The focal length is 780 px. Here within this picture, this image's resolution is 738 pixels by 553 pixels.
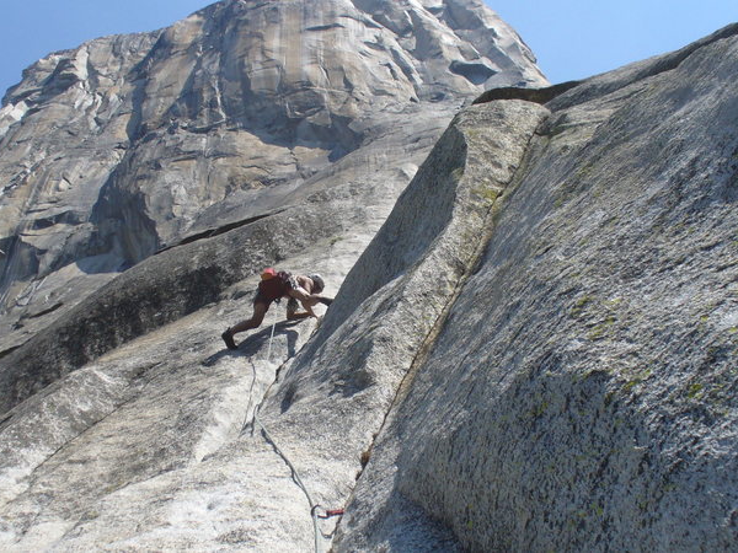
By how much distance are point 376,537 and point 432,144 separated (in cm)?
2041

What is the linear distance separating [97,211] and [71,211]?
4889 millimetres

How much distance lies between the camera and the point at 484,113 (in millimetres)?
12193

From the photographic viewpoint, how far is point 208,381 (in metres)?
10.6

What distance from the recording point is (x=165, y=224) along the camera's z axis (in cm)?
4192

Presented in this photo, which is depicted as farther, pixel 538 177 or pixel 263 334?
pixel 263 334

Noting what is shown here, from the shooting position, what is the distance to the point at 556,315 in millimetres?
5177

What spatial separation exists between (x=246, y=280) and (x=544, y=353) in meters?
11.4

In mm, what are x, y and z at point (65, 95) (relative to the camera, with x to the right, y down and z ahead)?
(-27149, -16244, 68993)

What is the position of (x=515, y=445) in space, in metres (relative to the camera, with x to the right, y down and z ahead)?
(0.86, 0.99, 4.57)

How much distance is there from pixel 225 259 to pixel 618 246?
1193 cm

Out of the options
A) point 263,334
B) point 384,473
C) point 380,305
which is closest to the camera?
point 384,473

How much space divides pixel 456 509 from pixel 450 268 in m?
4.00

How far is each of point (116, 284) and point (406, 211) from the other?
324 inches

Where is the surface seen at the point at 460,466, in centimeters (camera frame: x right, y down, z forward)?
(58, 121, 496)

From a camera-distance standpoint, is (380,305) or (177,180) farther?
(177,180)

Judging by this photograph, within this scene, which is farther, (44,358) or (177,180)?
(177,180)

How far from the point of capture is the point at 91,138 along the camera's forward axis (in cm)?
6097

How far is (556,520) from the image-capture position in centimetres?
401

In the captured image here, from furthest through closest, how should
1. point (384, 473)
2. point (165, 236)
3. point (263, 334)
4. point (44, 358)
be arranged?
point (165, 236)
point (44, 358)
point (263, 334)
point (384, 473)

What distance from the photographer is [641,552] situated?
344cm

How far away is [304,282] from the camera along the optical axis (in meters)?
13.1

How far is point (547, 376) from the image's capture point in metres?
4.59
